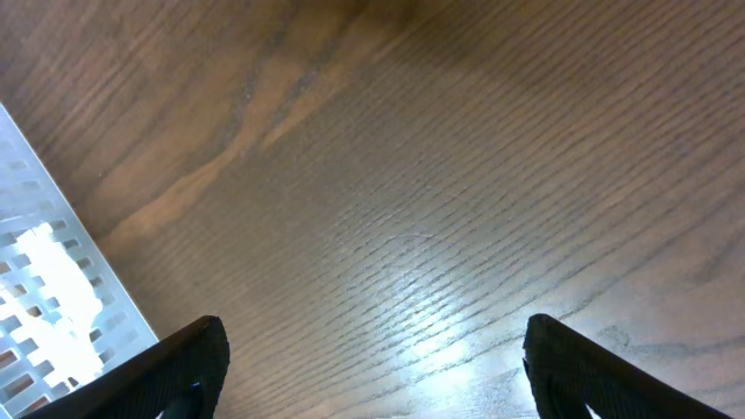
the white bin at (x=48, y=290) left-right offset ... 0.180 m left
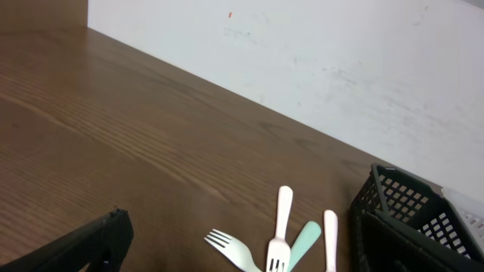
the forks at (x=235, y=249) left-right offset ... 0.009 m left
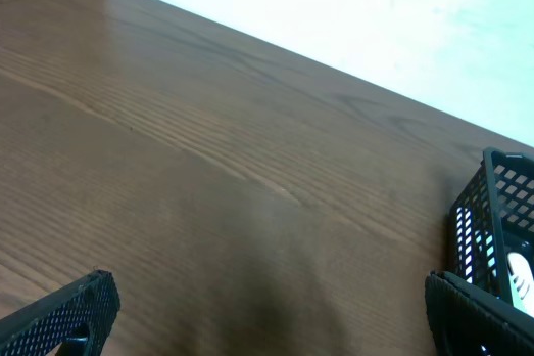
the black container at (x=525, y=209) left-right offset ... 0.287 m right
